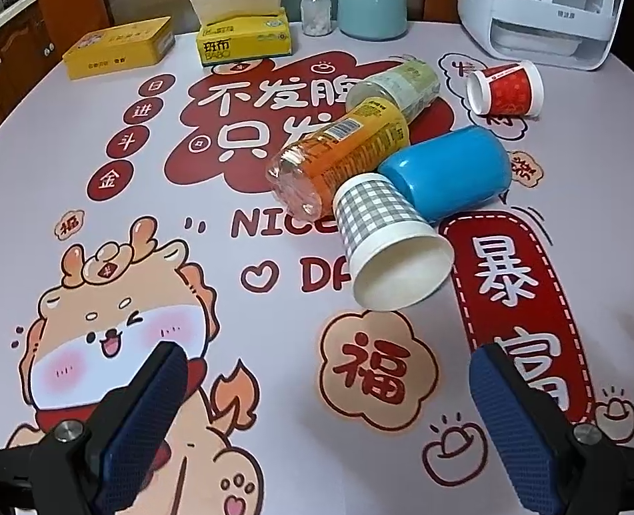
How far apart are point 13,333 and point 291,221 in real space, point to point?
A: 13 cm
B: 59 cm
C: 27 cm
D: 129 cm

C

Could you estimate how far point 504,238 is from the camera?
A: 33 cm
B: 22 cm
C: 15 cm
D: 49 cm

A

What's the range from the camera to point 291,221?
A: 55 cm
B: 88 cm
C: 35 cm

C

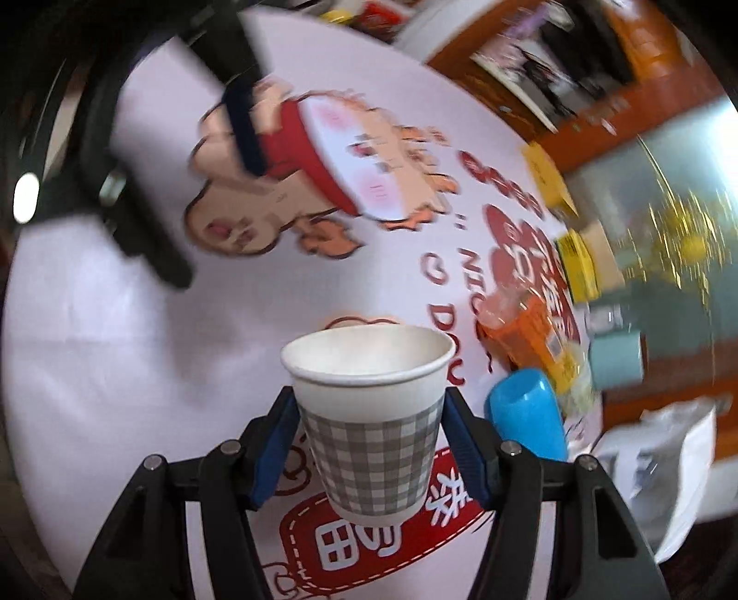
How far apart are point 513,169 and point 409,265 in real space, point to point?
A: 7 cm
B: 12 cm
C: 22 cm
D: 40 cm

D

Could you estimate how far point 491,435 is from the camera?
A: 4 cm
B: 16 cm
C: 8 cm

C

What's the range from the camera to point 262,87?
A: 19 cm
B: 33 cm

A

